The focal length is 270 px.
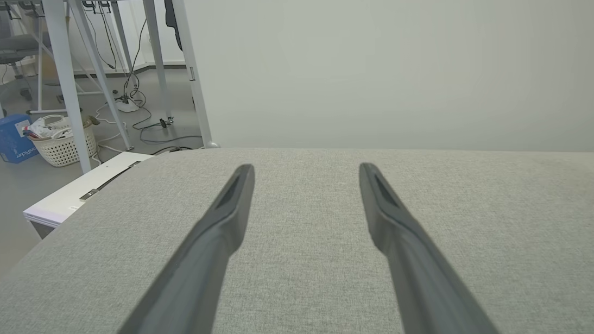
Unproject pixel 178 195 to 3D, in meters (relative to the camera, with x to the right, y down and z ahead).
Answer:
(-0.163, 0.039, 0.365)

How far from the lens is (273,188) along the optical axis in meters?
0.360

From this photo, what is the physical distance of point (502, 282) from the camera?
0.759 feet

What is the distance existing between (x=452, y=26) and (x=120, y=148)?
1.480m

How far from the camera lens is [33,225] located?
664mm

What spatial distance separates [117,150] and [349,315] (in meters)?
1.463

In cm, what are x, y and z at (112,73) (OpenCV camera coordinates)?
(-168.3, -85.8, 232.1)

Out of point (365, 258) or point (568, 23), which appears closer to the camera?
point (365, 258)

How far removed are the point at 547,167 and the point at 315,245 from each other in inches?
15.45

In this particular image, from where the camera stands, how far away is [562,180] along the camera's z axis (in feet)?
1.166

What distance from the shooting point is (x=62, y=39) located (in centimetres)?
81.0

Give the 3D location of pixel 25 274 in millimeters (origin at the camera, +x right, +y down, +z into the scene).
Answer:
(-291, 116, 271)

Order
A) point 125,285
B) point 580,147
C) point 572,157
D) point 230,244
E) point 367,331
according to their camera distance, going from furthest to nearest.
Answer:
point 580,147 > point 572,157 > point 125,285 > point 367,331 > point 230,244

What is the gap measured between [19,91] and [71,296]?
9.830 ft

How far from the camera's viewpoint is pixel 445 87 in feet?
1.957

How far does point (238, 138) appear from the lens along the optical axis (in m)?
0.762

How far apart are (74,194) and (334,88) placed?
29.69 inches

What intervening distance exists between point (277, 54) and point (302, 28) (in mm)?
82

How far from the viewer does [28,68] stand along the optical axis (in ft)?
6.651

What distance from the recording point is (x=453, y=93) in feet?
1.970

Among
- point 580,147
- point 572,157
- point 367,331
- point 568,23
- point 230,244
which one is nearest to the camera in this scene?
point 230,244

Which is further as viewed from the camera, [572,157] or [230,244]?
[572,157]

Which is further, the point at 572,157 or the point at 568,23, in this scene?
the point at 568,23
